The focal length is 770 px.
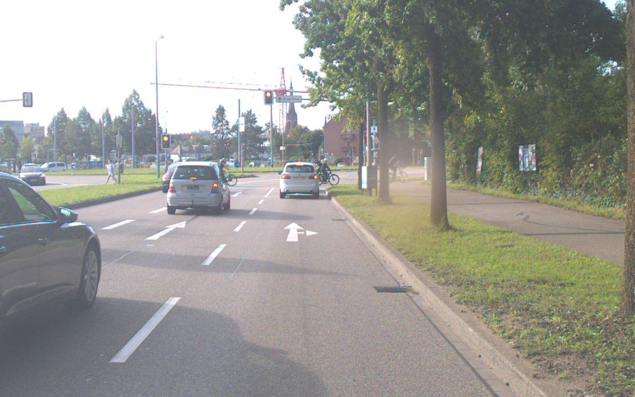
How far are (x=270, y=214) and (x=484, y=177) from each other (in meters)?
12.7

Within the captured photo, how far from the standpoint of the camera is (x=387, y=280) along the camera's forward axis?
35.1ft

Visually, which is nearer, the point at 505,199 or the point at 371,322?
the point at 371,322

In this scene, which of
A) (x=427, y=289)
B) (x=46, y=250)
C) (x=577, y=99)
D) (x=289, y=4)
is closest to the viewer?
(x=46, y=250)

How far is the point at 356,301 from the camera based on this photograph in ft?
29.7

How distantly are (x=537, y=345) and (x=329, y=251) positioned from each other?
836 centimetres

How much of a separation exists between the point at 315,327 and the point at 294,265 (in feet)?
15.3

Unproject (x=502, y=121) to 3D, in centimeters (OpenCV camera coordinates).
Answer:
(698, -276, 2877)

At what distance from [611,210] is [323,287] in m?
11.7

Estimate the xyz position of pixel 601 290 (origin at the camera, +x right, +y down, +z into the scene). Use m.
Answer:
(3.17, 0.98, 8.59)

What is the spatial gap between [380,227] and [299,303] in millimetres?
8085

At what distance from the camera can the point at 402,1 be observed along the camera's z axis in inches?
628

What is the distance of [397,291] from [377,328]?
2.38 m

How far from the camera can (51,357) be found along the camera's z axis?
6.33 metres

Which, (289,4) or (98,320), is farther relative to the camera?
(289,4)

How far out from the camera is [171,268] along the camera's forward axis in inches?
462

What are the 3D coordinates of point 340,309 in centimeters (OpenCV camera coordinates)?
(25, 117, 851)

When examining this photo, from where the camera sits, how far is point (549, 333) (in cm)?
617

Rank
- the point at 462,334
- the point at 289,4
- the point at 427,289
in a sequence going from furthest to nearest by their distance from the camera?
the point at 289,4
the point at 427,289
the point at 462,334

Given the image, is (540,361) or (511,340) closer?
(540,361)

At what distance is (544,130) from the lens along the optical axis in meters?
25.4

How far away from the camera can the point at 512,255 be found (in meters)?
12.3

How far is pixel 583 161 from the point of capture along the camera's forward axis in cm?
2222
